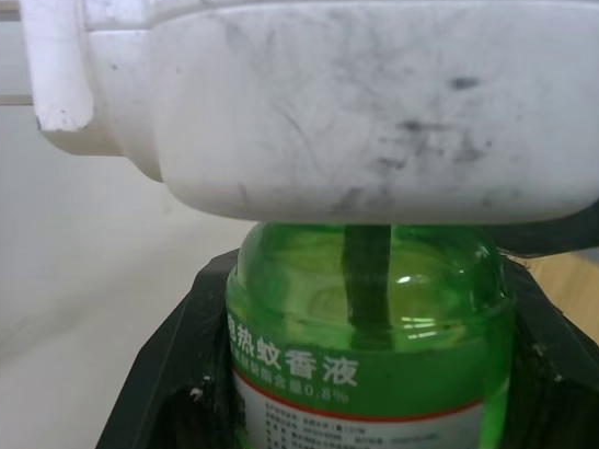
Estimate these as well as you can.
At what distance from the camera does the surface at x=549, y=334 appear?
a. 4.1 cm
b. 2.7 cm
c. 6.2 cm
c. 6.2 cm
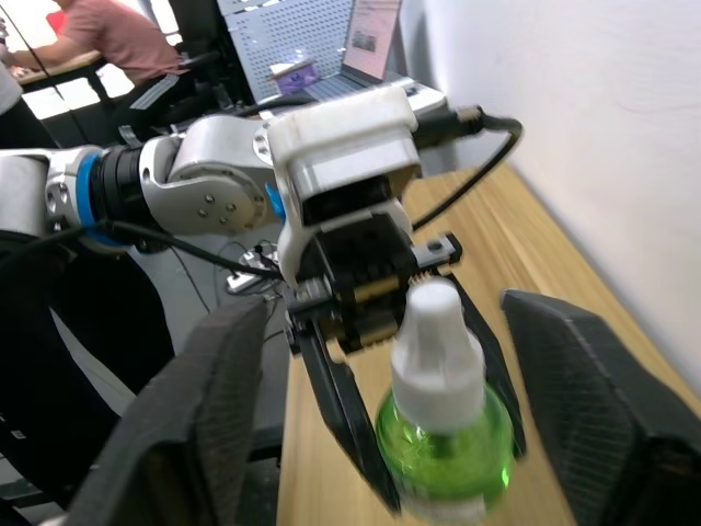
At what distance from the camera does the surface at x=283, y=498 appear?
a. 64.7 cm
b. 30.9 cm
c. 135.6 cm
b. 30.9 cm
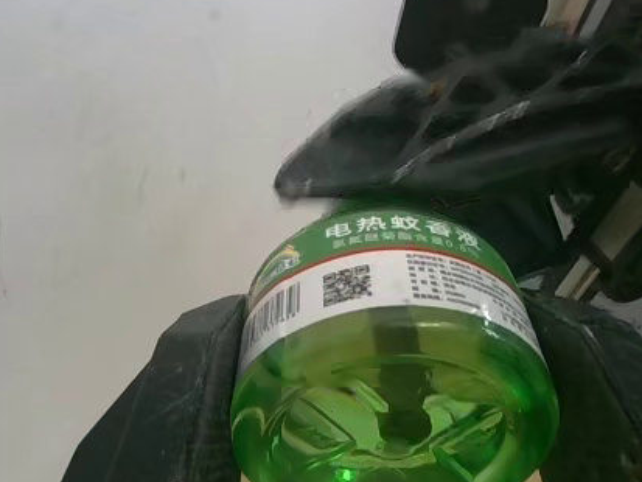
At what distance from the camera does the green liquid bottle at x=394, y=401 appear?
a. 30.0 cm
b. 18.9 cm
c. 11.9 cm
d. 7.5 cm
d. 7.5 cm
